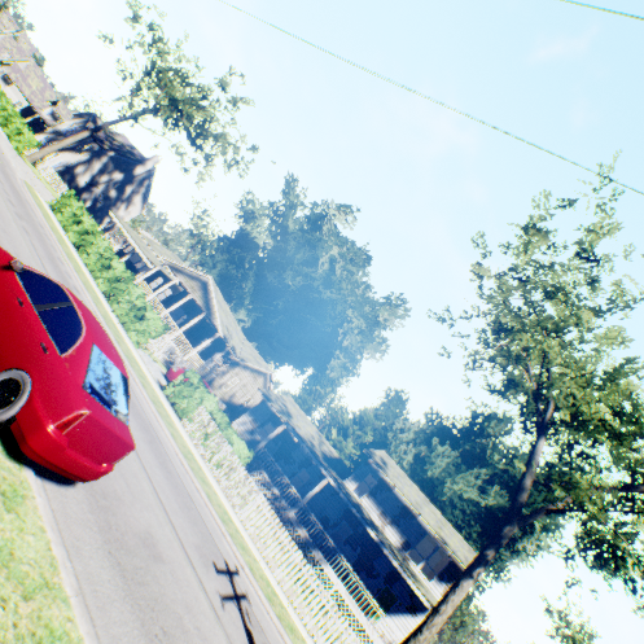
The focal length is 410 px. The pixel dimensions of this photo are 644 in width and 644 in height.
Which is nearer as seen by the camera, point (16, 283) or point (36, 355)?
point (36, 355)

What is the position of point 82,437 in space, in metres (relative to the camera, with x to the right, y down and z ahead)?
(-3.23, 1.54, 5.70)

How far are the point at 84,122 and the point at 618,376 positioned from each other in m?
62.4

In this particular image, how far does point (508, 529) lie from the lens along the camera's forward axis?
55.4 ft

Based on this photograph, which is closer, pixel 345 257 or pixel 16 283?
pixel 16 283

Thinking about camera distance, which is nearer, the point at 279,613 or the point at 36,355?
the point at 36,355

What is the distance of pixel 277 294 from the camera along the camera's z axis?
75.6 m

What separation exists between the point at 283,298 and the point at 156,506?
60264 millimetres

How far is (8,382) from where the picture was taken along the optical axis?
576cm

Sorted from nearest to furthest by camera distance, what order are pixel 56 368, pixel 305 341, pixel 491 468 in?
pixel 56 368, pixel 491 468, pixel 305 341

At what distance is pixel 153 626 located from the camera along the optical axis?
6.26 metres

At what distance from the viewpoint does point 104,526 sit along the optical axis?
22.4ft

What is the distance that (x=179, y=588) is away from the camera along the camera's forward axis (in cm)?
784

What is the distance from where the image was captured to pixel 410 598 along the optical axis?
1158 inches

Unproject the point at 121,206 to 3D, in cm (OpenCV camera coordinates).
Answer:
(-2692, -1558, 5484)

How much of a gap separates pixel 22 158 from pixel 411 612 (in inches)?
1820

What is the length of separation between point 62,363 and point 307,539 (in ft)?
83.8

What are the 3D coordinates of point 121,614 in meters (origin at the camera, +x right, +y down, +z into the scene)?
(-2.66, 3.85, 5.73)

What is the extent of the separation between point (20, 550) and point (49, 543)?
562 millimetres

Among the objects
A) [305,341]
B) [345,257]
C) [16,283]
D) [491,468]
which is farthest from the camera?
[305,341]

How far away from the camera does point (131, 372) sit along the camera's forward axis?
54.5 ft

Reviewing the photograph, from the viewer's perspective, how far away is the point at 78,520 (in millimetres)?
6265

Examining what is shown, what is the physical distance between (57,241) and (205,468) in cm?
1400
